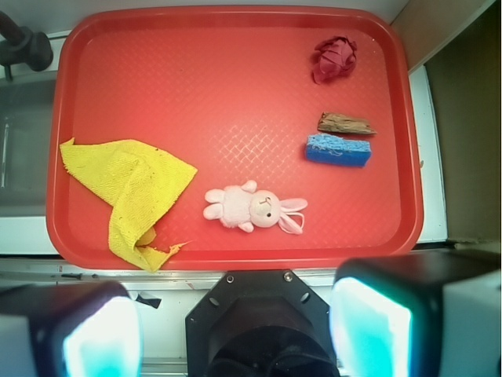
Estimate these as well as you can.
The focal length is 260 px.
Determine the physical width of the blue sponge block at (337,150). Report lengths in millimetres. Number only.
29
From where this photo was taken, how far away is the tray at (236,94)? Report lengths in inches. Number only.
11.6
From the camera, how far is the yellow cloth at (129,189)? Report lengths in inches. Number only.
10.4
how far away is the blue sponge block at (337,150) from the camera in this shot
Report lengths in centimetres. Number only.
27.4
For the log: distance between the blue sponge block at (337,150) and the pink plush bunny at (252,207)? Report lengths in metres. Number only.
0.110
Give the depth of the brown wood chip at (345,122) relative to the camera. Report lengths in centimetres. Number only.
28.7
